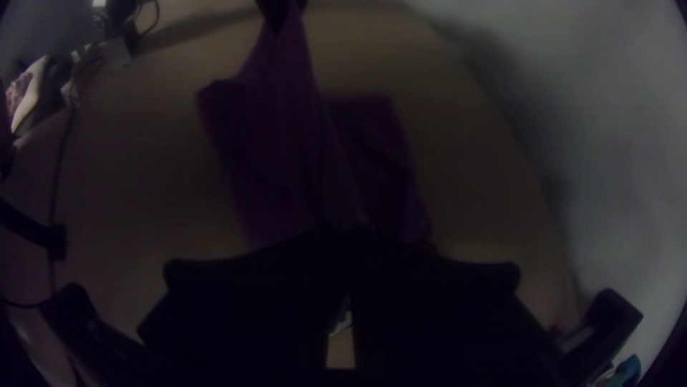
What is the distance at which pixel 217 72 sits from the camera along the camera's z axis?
1.003ft

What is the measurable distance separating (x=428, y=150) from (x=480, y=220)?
0.120 meters

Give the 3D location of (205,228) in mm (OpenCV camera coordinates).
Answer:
(-137, 63, 208)

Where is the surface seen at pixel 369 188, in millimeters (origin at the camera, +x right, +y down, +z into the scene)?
(22, 21, 216)

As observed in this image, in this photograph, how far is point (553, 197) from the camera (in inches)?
16.19

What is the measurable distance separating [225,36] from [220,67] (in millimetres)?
89

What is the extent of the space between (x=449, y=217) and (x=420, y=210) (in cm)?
6.7

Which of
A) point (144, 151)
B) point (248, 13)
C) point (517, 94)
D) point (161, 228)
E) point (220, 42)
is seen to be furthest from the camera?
point (517, 94)

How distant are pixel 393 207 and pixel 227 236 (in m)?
0.159

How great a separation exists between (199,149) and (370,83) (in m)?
0.255

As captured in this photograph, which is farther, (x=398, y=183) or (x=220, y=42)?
(x=220, y=42)

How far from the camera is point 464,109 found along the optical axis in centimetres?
38.5

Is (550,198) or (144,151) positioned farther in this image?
(550,198)

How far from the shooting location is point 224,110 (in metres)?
0.226

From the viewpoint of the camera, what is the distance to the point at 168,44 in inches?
12.45

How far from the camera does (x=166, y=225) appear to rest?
197mm

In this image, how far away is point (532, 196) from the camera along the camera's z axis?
1.089 feet

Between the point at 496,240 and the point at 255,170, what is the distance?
30.7cm

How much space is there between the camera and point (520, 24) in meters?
0.383

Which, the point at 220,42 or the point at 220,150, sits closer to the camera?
the point at 220,150

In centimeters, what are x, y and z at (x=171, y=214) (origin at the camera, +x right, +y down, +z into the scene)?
(-17.8, 5.2, 20.4)

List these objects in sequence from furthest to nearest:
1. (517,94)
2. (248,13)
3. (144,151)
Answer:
(517,94), (248,13), (144,151)

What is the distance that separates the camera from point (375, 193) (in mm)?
214
